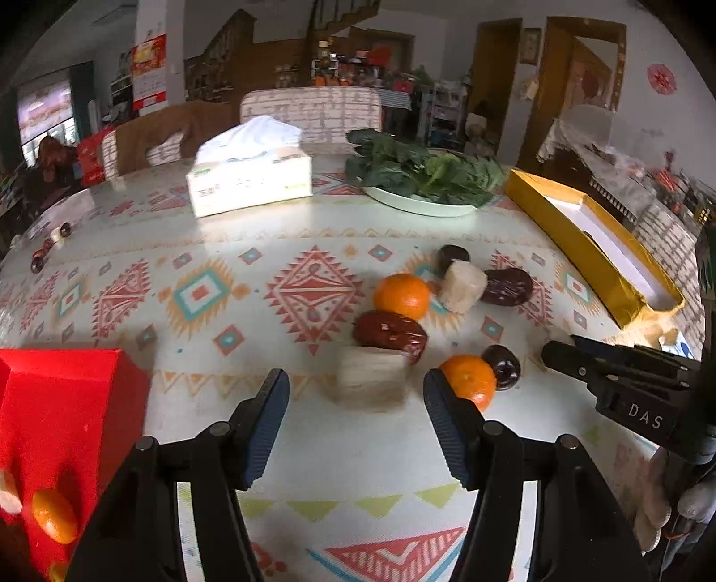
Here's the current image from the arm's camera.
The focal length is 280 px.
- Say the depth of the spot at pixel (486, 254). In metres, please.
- 0.255m
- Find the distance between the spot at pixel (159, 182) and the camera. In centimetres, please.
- 36.8cm
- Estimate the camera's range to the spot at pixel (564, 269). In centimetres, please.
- 25.4cm
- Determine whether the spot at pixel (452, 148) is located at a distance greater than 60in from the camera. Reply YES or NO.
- YES
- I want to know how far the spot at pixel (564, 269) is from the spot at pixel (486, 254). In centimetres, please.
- 11.4cm
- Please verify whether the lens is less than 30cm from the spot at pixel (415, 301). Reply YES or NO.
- YES
